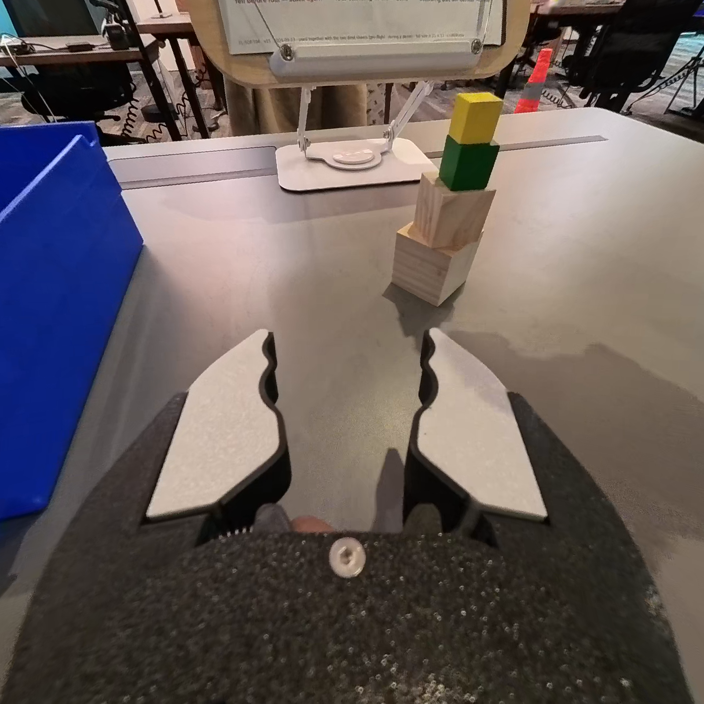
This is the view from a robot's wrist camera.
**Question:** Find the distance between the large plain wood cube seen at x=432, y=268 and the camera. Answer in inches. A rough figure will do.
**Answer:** Approx. 9 in.

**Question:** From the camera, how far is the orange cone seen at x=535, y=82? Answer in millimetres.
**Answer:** Approx. 1358 mm.

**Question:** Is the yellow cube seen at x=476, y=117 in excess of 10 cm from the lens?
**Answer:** Yes.

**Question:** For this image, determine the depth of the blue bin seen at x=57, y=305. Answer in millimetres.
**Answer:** Approx. 180 mm.

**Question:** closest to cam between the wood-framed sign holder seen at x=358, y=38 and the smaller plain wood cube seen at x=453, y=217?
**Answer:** The smaller plain wood cube.

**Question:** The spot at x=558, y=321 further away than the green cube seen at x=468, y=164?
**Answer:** Yes.

